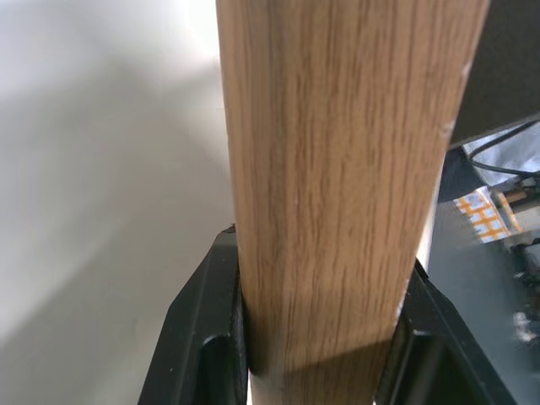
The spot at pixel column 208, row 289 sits 0.064 m from the camera.
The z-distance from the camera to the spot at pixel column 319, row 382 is 0.067 m.
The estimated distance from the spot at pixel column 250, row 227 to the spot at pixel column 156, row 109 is 0.146 m.
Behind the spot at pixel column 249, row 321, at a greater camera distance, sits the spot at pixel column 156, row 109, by 0.113 m.
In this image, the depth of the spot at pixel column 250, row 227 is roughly 0.057 m.
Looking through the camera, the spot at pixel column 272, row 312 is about 0.060 m away.
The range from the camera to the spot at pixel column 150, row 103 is 0.178 m.
